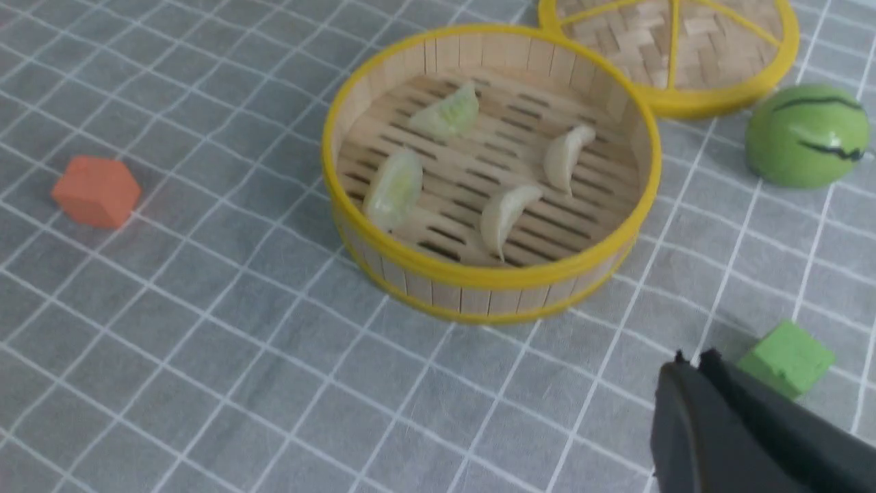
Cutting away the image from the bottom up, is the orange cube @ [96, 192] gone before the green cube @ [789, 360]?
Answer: no
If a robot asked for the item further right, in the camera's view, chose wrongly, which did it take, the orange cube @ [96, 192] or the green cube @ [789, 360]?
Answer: the orange cube
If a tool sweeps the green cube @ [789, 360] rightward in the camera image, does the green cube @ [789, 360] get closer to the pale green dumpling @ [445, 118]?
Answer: no
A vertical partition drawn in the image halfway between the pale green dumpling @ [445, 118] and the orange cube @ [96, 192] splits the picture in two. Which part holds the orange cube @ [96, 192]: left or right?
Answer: left
